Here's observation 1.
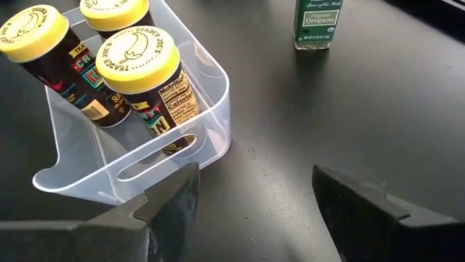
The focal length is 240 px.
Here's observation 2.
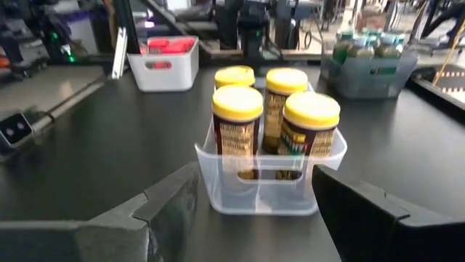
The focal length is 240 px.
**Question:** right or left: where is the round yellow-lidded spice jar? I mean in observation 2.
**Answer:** right

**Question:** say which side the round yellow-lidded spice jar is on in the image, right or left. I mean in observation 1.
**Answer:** left

